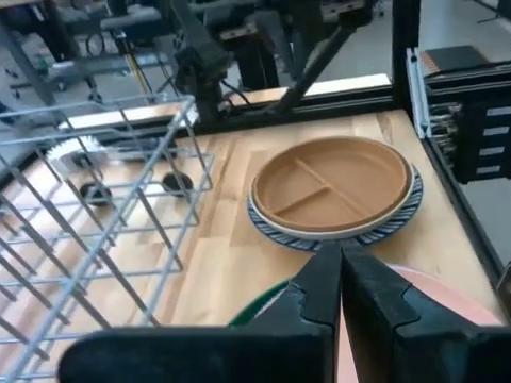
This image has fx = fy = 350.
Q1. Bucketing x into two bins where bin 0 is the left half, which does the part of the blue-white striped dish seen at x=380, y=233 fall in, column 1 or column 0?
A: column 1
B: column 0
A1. A: column 1

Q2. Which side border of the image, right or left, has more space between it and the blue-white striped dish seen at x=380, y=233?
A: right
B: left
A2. B: left

